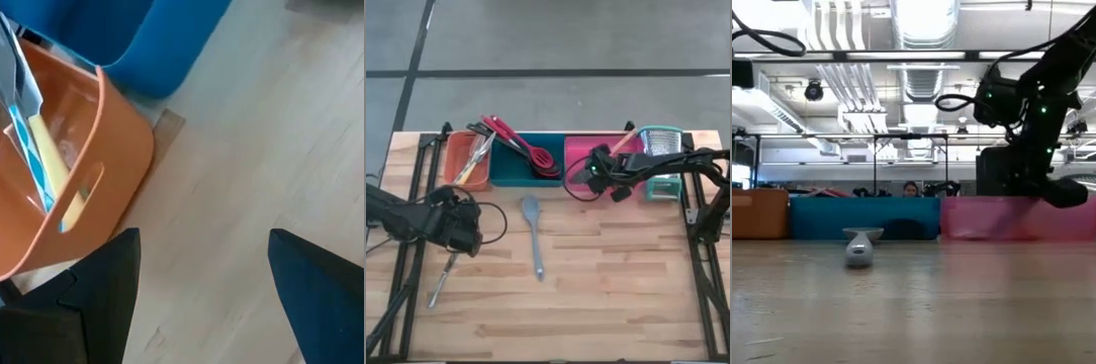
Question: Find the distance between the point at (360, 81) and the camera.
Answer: 0.191m

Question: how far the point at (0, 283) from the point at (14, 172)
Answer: 0.103m

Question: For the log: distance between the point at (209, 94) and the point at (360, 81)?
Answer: 0.095m

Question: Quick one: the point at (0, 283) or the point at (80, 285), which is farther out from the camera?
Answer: The point at (0, 283)

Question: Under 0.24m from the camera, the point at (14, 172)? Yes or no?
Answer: No

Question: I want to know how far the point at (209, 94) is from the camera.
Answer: 0.236m

